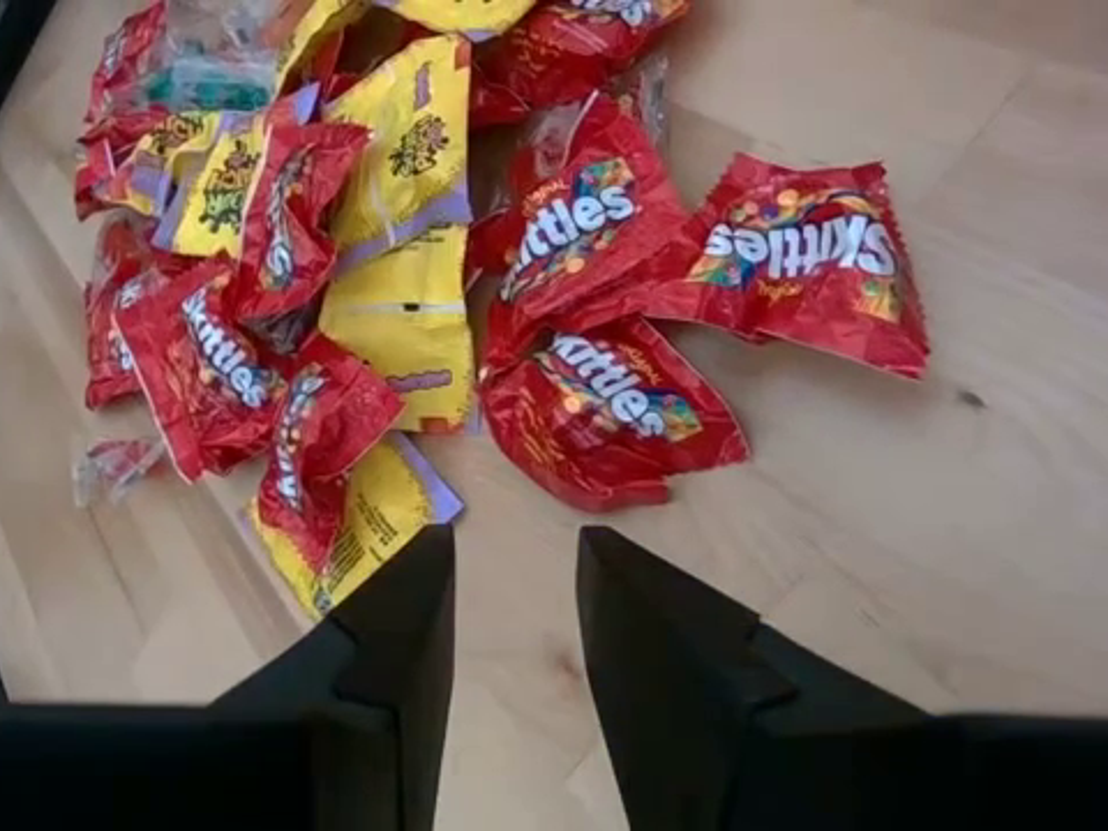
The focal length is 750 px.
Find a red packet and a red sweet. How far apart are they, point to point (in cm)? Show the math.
Red packet: pixel (608, 416), depth: about 21.5 cm
Red sweet: pixel (802, 273), depth: about 19.1 cm
Offset in the image plane: about 5.8 cm
Depth offset = 21.5 - 19.1 = 2.4 cm
Distance = sqrt(offset in the image plane^2 + depth offset^2) = sqrt(5.8^2 + 2.4^2) = 6.3 cm
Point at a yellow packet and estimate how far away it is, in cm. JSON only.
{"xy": [407, 102], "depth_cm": 26.6}
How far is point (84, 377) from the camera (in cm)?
42.7
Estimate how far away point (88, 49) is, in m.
0.518
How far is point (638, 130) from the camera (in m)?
0.231
